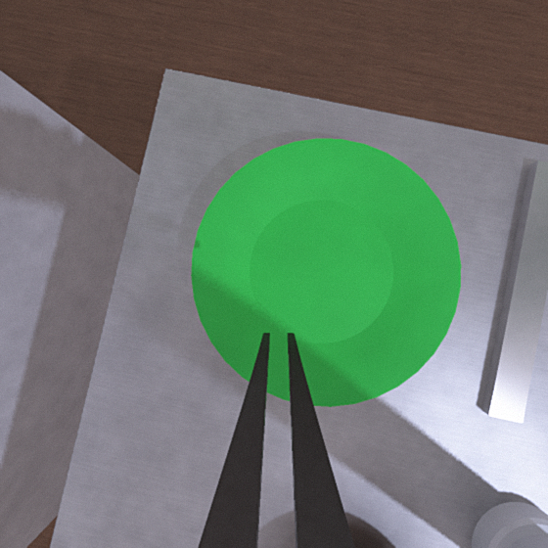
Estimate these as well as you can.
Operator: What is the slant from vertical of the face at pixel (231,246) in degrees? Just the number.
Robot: 68
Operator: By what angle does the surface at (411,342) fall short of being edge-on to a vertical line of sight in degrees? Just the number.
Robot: 67
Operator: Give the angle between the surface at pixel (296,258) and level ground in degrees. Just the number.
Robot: 0
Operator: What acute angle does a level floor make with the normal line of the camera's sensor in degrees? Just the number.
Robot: 88
